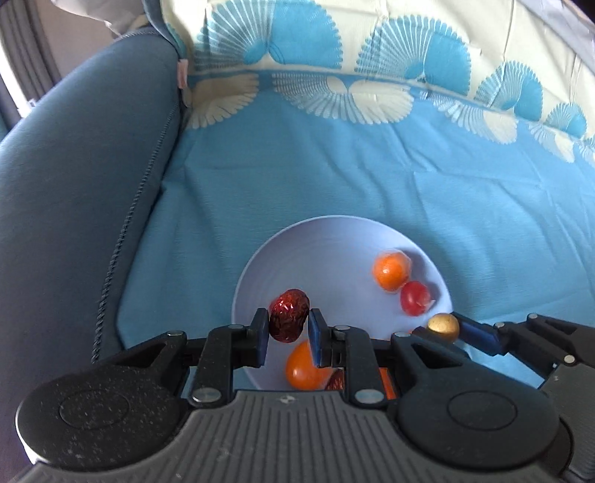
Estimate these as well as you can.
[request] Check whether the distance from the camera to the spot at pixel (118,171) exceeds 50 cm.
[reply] no
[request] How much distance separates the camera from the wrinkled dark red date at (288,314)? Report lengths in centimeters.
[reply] 14.2
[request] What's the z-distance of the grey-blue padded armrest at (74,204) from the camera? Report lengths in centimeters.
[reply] 18.1
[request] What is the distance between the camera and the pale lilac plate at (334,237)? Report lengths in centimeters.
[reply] 27.1
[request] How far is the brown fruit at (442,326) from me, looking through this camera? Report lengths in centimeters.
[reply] 16.2
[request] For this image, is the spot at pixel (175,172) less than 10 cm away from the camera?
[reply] no
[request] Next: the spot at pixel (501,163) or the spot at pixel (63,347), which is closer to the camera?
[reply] spot at pixel (63,347)
